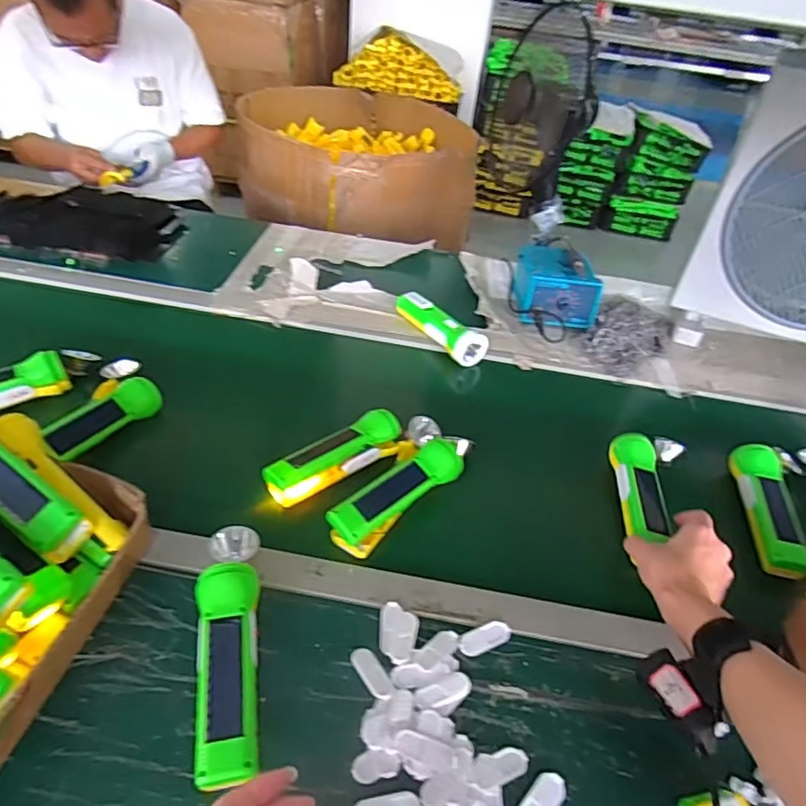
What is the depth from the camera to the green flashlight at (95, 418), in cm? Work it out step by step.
Edges: (48, 447), (158, 387)
Real span parallel to the image plane ≈ 14.7 cm
Span in the image = √((158 − 48)² + (447 − 387)²) = 125 px
Focal length ≈ 570 px
Distance from the camera = focal length × real span / span in the image = 570 × 14.7 / 125 = 67.0 cm
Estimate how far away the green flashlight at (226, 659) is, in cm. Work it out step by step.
Edges: (228, 526), (225, 789)
Real span parallel to the image plane ≈ 22.3 cm
Span in the image = √((228 − 225)² + (789 − 526)²) = 263 px
Distance from the camera = focal length × real span / span in the image = 570 × 22.3 / 263 = 48.3 cm
